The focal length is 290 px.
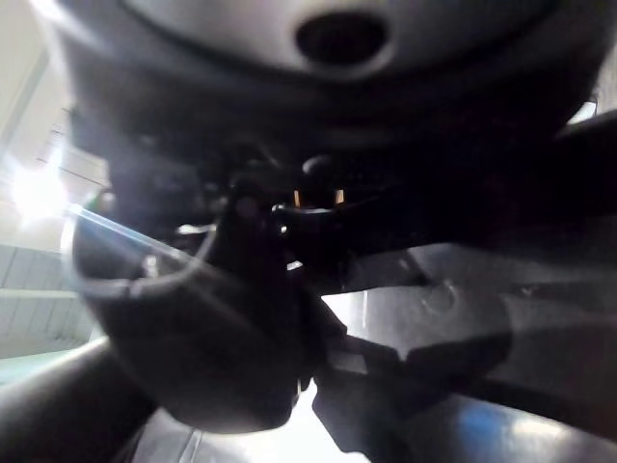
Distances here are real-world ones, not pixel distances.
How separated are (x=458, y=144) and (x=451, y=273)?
0.188ft

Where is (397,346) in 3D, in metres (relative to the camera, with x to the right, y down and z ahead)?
(0.029, 0.038, 0.100)

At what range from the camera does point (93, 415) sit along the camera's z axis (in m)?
0.08

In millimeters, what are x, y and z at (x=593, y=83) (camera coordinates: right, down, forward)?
(70, -39, 71)

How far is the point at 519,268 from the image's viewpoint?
0.10 metres

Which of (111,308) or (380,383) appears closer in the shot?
(111,308)

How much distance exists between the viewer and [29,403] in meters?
0.07

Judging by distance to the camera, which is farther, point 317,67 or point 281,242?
point 281,242

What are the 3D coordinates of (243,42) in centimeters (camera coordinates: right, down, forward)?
(-1.5, -4.0, 6.0)

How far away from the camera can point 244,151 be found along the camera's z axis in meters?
0.07

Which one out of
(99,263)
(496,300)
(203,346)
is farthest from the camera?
(496,300)

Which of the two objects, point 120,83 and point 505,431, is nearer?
point 120,83

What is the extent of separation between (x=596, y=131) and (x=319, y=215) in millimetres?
74

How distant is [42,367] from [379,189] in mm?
120

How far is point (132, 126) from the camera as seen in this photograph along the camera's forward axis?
0.183 feet

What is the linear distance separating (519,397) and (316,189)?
9.0 cm

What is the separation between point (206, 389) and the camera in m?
0.08

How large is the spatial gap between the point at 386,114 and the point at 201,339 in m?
0.07

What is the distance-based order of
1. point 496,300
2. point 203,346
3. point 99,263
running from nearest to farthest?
point 99,263
point 203,346
point 496,300

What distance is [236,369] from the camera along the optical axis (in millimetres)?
81

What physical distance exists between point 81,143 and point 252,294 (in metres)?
0.06

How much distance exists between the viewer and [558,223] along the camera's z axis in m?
0.09

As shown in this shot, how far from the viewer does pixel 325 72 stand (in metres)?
0.06
